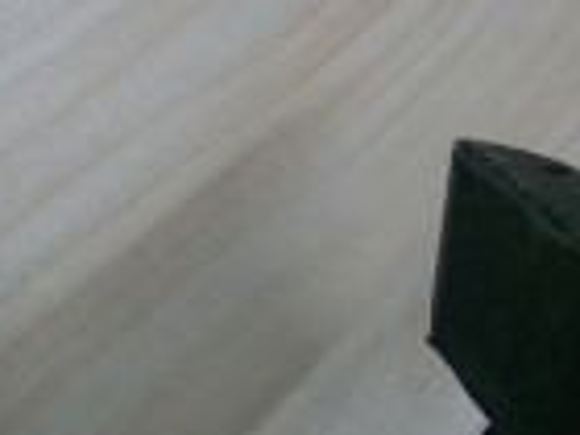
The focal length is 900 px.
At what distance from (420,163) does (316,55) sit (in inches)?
0.84

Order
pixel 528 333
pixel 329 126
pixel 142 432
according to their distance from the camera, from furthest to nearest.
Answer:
1. pixel 329 126
2. pixel 142 432
3. pixel 528 333

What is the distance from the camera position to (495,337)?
9.2 cm

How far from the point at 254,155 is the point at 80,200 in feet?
0.085

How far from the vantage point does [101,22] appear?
12.2cm

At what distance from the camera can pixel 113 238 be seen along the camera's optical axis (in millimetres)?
115

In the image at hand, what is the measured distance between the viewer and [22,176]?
0.112m

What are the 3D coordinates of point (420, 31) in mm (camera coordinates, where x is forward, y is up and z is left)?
(144, 29, -19)

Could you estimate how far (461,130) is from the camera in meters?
0.142

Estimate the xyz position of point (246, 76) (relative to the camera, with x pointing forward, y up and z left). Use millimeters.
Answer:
(129, 20, 6)

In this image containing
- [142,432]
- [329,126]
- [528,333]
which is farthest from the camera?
[329,126]

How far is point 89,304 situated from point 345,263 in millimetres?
36

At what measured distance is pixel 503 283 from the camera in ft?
0.295

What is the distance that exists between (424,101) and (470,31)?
0.052 ft

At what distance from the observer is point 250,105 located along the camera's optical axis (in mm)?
128

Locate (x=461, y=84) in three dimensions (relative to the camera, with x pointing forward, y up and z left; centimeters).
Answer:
(14.4, 2.0, -2.5)

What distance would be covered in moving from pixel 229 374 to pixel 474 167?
0.141 ft

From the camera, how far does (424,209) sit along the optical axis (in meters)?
0.135

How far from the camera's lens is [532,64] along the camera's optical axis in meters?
0.151

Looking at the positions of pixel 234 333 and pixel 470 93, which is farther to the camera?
pixel 470 93

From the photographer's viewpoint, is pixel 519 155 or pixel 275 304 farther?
pixel 275 304
